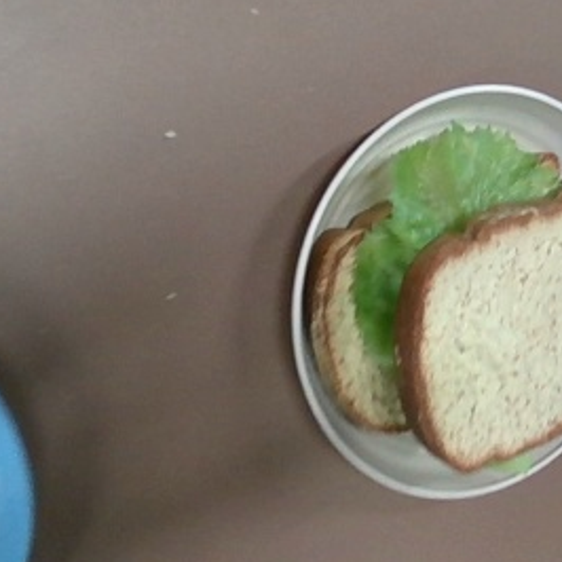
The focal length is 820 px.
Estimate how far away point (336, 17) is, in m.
0.357
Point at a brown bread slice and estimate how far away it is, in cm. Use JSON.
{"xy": [518, 305], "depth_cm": 36.1}
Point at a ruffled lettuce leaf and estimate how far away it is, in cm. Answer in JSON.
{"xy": [461, 172], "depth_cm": 36.3}
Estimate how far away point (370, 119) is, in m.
0.376
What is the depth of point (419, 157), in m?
0.356
